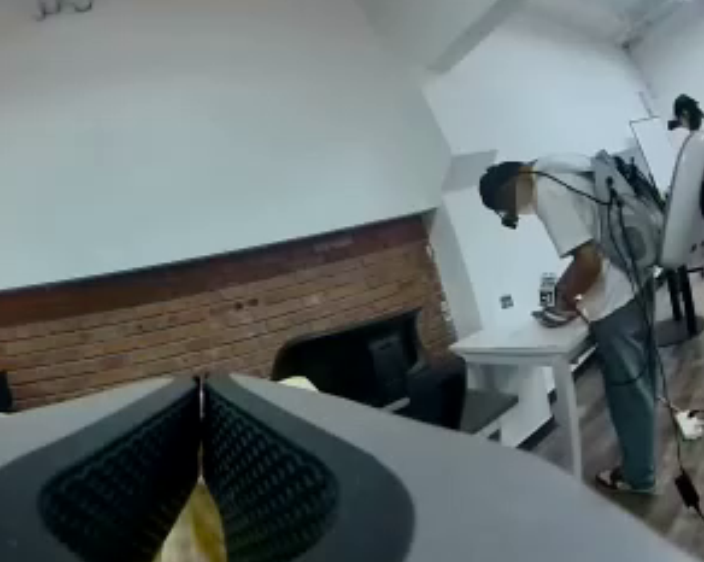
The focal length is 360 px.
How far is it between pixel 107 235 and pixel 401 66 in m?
1.816

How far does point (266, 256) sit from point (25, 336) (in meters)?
1.089

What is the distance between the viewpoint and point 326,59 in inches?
70.53

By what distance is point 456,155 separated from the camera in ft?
6.064

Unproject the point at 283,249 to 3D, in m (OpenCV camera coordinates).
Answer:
(-0.307, -0.139, 1.668)

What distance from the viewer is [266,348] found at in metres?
1.586

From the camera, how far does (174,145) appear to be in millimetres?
1305

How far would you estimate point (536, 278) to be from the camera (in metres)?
2.269

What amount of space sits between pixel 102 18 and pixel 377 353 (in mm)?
1857

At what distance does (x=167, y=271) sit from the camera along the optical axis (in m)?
1.377

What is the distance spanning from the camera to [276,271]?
164.0cm

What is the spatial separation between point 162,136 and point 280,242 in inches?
27.08

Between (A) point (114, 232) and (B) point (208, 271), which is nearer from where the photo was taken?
(A) point (114, 232)

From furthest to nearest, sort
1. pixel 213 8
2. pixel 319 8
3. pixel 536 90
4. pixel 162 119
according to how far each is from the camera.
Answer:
pixel 536 90
pixel 319 8
pixel 213 8
pixel 162 119

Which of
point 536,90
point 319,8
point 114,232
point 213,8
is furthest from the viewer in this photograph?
point 536,90

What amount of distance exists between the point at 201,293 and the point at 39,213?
0.743 meters

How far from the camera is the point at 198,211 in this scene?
1.341 metres

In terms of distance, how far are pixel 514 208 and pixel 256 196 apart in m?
1.058

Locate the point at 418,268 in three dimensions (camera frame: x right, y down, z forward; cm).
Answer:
(35.7, -6.1, 208.1)

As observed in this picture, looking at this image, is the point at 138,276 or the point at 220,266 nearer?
the point at 138,276

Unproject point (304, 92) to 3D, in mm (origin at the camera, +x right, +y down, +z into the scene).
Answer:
(-189, -934, 1683)

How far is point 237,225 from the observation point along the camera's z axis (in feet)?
4.668

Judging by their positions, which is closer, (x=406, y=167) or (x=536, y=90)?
(x=406, y=167)
